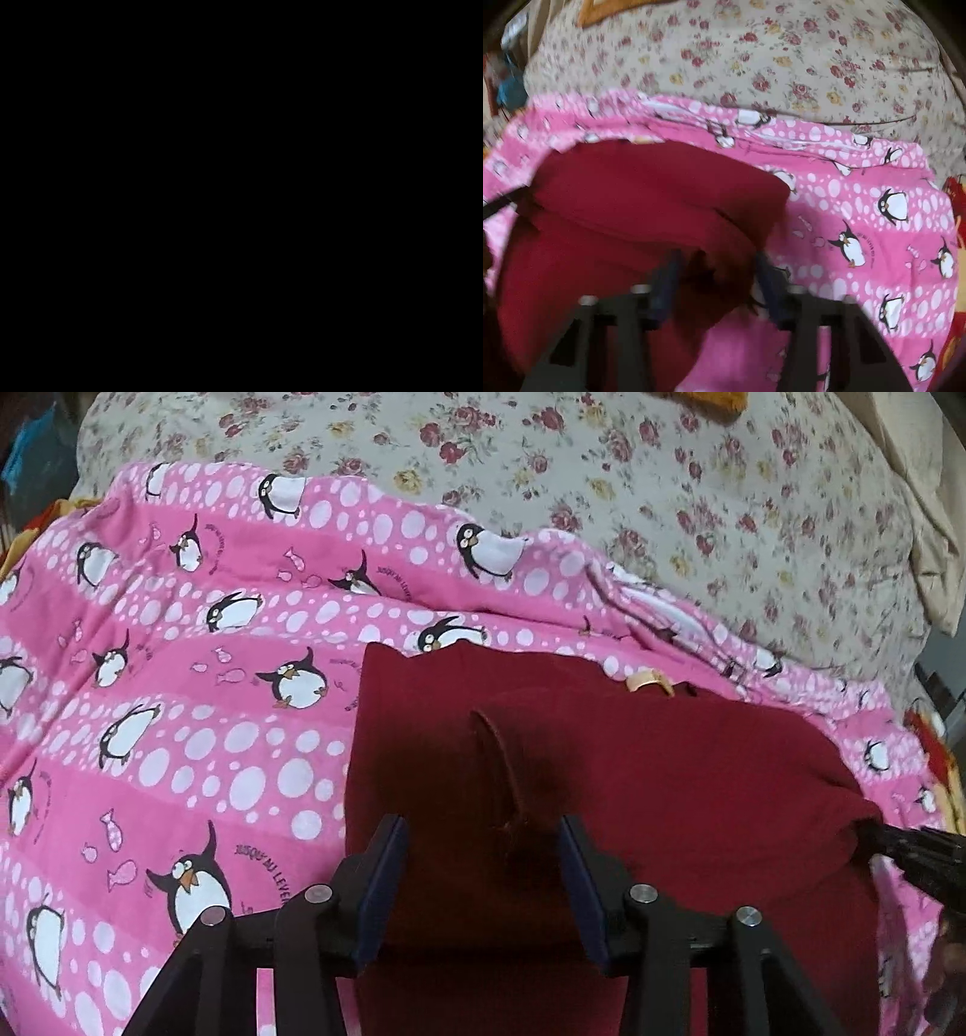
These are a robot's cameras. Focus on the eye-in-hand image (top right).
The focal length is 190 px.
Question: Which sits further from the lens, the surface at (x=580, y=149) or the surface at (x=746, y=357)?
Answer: the surface at (x=580, y=149)

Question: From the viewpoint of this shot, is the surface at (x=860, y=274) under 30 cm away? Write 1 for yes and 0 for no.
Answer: 1

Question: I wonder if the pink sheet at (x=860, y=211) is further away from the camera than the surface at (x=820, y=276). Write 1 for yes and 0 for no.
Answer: 1

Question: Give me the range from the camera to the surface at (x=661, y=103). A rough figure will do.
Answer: 25 cm

